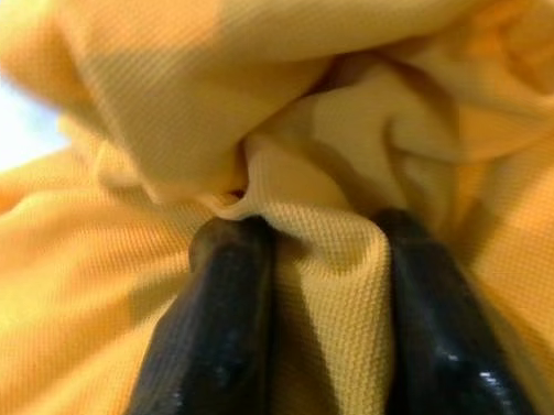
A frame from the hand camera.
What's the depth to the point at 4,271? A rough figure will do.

approx. 11 cm

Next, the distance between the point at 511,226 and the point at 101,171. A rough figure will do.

approx. 8 cm

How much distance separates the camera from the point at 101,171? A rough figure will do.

approx. 9 cm

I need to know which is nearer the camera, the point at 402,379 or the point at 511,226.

the point at 402,379

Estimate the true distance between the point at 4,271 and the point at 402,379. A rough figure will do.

approx. 10 cm

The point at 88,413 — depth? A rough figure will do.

approx. 8 cm

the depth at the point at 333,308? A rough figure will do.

approx. 7 cm

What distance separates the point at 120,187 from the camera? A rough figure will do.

approx. 10 cm

